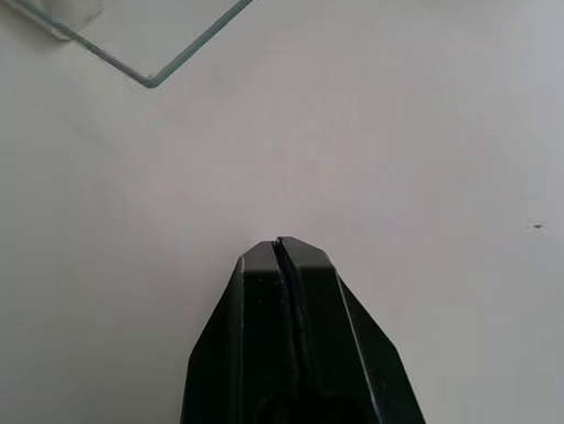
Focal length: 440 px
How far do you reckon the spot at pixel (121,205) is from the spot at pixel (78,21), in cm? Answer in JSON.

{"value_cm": 5.8}

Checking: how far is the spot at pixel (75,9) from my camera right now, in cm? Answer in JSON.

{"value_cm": 12.3}

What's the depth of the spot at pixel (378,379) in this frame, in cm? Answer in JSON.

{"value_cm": 6.0}

